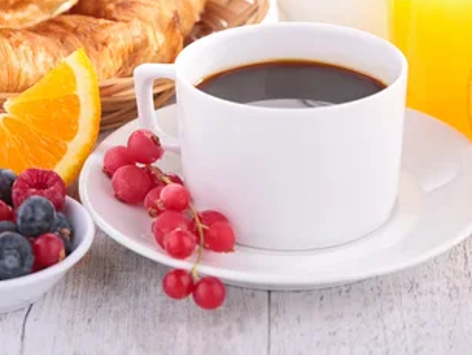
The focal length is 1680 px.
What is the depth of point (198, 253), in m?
0.611
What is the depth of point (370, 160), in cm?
61.8
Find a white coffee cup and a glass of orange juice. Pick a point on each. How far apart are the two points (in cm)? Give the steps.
White coffee cup: at (287, 144), depth ~ 60.6 cm
Glass of orange juice: at (466, 3), depth ~ 72.2 cm
Gap across the image ~ 9.9 cm
Depth gap = 72.2 - 60.6 = 11.6 cm
Distance = sqrt(gap across the image**2 + depth gap**2) = sqrt(9.9**2 + 11.6**2) = 15.3 cm
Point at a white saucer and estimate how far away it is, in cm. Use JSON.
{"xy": [395, 245], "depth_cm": 62.1}
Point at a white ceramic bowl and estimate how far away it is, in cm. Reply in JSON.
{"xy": [2, 289], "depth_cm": 60.1}
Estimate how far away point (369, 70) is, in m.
0.651
